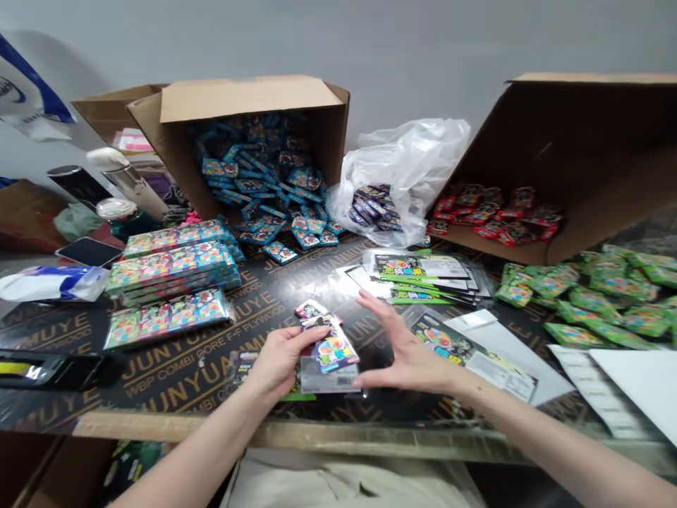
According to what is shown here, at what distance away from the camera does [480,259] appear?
0.573 metres

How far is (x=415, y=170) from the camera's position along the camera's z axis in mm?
473

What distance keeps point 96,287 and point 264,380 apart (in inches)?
18.70

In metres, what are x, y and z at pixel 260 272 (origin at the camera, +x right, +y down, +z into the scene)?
(-0.180, 0.056, 0.488)

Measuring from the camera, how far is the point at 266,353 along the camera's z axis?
25.4 centimetres

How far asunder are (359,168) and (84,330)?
743 millimetres

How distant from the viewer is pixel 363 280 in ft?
1.608

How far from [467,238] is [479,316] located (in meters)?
0.276

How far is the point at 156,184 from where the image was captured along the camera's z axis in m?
0.552

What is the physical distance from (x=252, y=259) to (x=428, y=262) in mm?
409

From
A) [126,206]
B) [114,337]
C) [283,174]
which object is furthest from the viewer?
[283,174]

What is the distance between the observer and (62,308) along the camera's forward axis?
38.9cm

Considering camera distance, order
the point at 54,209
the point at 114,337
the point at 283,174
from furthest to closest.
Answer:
the point at 54,209 > the point at 283,174 > the point at 114,337

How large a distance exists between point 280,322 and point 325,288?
0.411ft

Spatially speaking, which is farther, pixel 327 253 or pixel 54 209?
pixel 54 209

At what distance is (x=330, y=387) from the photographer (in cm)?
32.3

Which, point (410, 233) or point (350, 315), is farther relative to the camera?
point (410, 233)

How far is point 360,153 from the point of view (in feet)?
1.871

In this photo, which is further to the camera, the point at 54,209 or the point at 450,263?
the point at 54,209

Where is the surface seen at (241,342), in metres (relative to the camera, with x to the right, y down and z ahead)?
(-0.171, 0.205, 0.371)

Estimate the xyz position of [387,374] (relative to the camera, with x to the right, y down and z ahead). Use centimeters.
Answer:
(5.0, 16.8, 24.3)

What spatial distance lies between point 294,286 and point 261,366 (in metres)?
0.237

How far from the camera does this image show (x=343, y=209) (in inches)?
20.79
